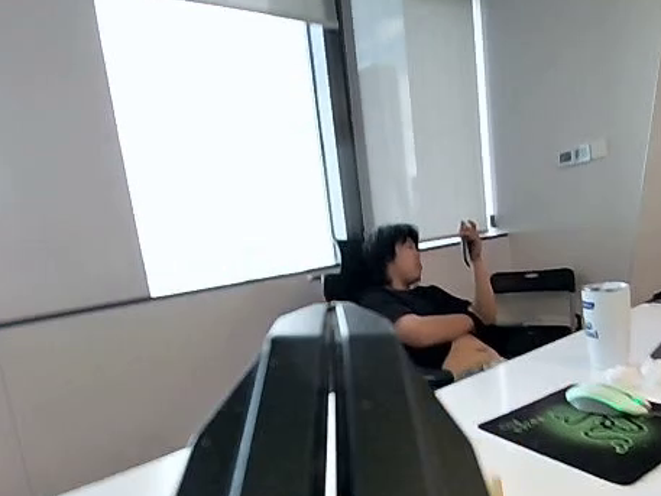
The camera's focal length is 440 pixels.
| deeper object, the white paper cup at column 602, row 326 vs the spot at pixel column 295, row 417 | The white paper cup at column 602, row 326. |
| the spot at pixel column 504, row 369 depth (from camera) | 38.9 inches. |
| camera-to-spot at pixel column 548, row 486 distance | 20.8 inches. |
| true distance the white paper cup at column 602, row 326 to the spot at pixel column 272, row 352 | 39.8 inches. |
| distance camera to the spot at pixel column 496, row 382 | 35.8 inches. |
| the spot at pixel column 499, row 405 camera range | 31.1 inches. |
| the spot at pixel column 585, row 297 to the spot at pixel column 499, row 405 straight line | 12.6 inches. |
